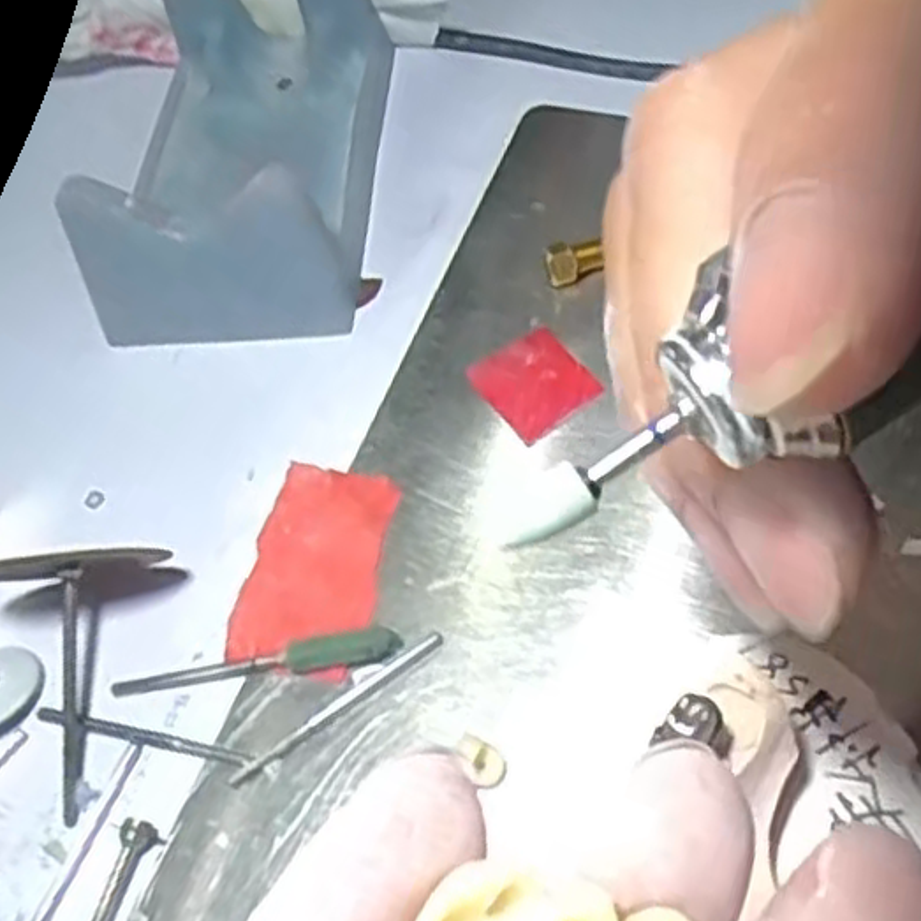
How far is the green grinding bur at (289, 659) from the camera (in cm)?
20.1
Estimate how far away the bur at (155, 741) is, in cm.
19.5
